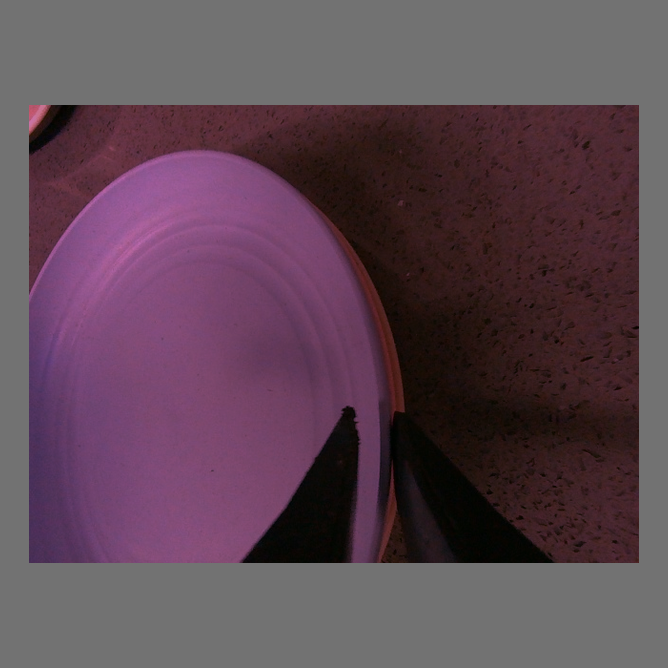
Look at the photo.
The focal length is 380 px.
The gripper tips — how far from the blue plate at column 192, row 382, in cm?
9.5
